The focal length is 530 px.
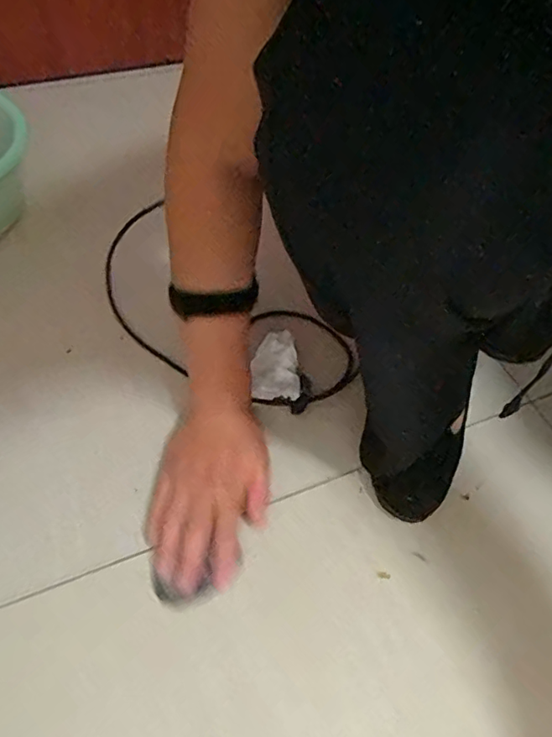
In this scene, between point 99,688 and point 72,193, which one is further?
point 72,193

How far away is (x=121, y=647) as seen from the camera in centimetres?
41.9

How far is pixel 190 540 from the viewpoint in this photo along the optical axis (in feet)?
1.48

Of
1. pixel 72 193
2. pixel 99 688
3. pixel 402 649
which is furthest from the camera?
pixel 72 193

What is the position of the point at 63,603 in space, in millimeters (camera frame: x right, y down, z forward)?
(-173, 190, 432)

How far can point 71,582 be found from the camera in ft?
1.44

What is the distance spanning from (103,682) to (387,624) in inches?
9.14

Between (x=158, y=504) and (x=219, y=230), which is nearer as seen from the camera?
(x=219, y=230)

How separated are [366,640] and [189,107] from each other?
433mm

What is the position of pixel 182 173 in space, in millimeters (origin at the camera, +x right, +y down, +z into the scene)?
(-69, -144, 393)

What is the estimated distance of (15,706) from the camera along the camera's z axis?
401 mm

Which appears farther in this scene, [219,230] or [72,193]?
[72,193]

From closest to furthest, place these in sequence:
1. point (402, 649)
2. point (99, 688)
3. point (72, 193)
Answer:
point (99, 688) → point (402, 649) → point (72, 193)

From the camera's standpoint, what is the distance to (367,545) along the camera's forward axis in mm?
481

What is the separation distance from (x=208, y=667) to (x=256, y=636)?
0.04 m

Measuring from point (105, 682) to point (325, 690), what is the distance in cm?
17.0

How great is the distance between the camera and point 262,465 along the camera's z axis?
47.9cm

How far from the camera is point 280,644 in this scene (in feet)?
1.42

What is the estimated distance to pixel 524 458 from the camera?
21.70 inches

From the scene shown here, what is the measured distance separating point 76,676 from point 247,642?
132 mm

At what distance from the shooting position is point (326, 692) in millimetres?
418

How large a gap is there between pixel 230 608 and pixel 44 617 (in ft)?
0.48

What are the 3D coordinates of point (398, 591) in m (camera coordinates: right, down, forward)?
(0.107, 0.196, 0.468)
